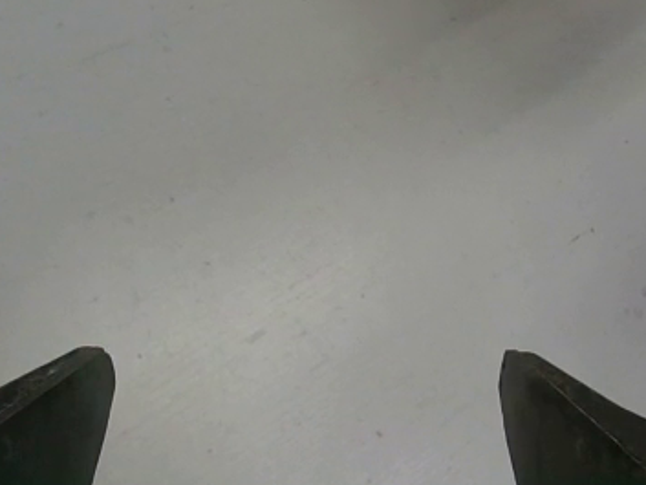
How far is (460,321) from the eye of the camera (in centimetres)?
38.8

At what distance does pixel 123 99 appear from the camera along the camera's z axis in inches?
15.20

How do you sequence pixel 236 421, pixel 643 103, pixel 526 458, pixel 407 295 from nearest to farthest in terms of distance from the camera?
pixel 526 458 < pixel 236 421 < pixel 407 295 < pixel 643 103

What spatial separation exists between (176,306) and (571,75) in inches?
11.66

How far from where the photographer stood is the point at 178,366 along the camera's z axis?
1.124ft

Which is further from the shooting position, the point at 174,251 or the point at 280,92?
the point at 280,92

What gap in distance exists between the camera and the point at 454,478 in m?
0.355

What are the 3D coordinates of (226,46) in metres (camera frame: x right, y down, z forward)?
(-0.055, -0.110, 0.414)

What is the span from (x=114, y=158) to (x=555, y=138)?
0.264 m

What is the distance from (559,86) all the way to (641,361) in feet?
0.590

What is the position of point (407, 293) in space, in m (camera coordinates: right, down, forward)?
(0.045, 0.028, 0.386)

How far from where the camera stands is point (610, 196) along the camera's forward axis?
1.454 feet

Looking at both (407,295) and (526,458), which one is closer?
(526,458)

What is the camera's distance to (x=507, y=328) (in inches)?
15.46

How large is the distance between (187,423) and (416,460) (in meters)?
0.115

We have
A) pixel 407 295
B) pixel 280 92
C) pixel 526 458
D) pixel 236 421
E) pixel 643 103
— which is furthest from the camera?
pixel 643 103

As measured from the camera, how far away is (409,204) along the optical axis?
1.333 ft

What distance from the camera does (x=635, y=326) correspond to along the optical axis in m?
0.414

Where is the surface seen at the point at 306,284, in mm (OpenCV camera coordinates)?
(-8, 22, 374)

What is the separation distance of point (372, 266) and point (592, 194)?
0.154m

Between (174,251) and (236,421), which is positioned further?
(174,251)

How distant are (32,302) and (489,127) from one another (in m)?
0.277

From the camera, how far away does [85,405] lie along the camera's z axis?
13.5cm
